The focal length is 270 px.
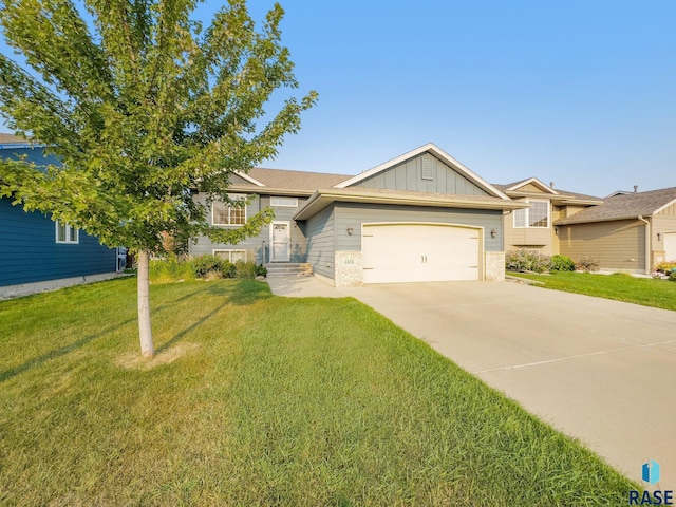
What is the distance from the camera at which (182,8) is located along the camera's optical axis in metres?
3.04

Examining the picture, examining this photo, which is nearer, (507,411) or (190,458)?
(190,458)

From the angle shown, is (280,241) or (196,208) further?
(280,241)

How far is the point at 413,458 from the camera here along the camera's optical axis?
1.85 metres

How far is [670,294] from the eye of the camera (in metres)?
8.11

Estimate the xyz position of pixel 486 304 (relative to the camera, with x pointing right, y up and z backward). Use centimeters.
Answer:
(366, -126, -668)

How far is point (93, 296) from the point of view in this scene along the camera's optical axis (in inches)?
301

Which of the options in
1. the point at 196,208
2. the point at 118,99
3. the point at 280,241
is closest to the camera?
the point at 118,99

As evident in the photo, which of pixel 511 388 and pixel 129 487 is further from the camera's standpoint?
pixel 511 388

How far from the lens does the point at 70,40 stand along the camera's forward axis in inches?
112

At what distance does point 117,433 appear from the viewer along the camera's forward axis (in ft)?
7.04

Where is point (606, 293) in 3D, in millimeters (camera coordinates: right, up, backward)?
(8228, -1212, -8289)

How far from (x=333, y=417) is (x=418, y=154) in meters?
10.8

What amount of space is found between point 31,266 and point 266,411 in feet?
41.6

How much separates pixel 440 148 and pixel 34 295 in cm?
1442

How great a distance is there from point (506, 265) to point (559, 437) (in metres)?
14.2

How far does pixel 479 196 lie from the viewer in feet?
35.9

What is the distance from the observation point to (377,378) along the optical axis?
2.98 m

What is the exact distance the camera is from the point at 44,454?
1922 millimetres

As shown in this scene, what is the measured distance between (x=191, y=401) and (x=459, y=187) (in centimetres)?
1191

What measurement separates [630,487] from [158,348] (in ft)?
16.5

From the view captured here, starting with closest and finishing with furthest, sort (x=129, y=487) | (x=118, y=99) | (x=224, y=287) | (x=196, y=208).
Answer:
(x=129, y=487) → (x=118, y=99) → (x=196, y=208) → (x=224, y=287)

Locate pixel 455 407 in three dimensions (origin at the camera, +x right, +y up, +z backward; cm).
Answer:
(107, -139, -245)
